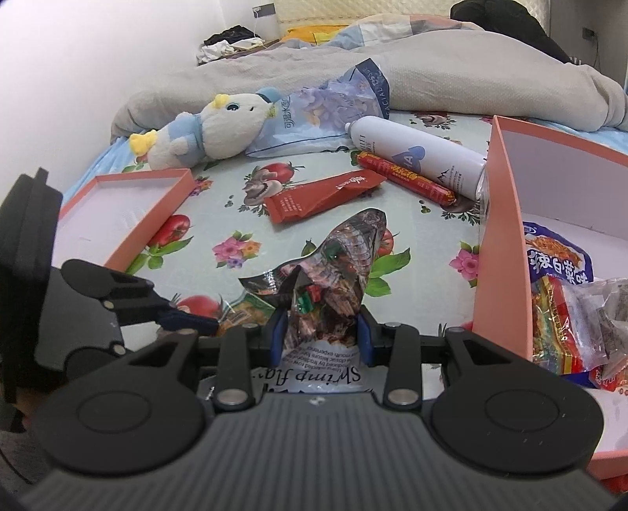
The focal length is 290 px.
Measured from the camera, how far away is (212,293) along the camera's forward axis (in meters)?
0.276

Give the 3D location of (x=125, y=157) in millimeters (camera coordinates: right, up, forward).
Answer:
(-488, 212, 600)

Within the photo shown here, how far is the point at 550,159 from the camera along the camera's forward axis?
0.238 m

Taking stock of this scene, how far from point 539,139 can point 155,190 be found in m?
0.564

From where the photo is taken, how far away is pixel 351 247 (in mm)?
143

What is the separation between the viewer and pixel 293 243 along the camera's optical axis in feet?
1.035

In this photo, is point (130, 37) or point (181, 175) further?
point (130, 37)

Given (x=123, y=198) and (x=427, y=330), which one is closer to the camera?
(x=427, y=330)

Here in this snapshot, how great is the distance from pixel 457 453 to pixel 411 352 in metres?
0.039

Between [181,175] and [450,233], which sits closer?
[450,233]

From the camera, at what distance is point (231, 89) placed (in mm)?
587

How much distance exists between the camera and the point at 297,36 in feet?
4.525

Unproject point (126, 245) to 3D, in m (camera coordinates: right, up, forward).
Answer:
(-0.241, -0.005, 0.310)

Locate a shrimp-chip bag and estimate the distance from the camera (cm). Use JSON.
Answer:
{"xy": [338, 267], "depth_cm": 13.5}

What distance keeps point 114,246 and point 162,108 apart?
0.475 m

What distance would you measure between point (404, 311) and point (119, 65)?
62.75 inches

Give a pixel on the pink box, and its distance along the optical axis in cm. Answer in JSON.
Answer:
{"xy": [506, 236], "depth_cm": 15.3}

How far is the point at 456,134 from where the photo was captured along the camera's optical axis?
44.7 cm

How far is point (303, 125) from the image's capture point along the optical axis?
18.05 inches
